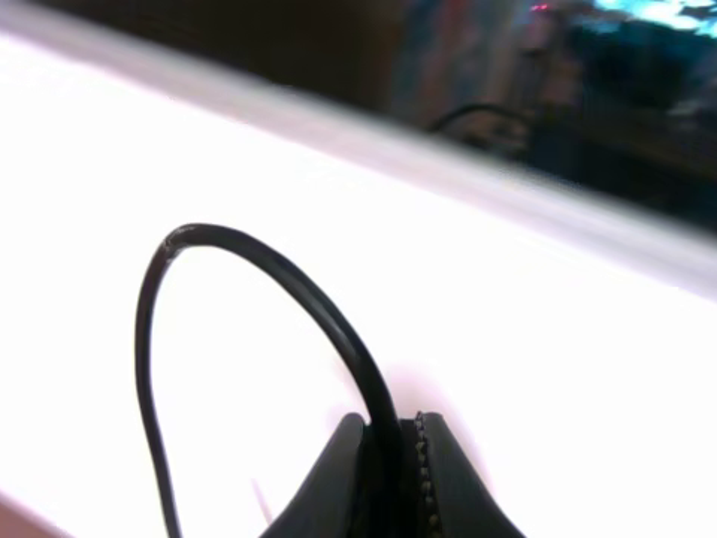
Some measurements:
Query: Guess how far the point at (6, 232) is from the lens.
A. 41.5 cm
B. 29.6 cm
Result: B
Query: Hey, which is nearer the camera, the point at (525, 396) or the point at (305, 443)?
A. the point at (525, 396)
B. the point at (305, 443)
Result: A
Query: In this picture, how far from the camera is the point at (91, 139)?
A. 24.2 cm
B. 49.8 cm
Result: A
Query: Camera-to-point at (490, 310) range?
A. 18.8 cm
B. 40.4 cm
Result: A
Query: Could you estimate how far the point at (63, 323) is from the camera?
A. 17.6 cm
B. 9.9 cm
C. 5.6 cm
D. 31.4 cm
Result: D
Query: Estimate the camera's range to the point at (531, 248).
A. 32.4 cm
B. 17.8 cm
Result: B
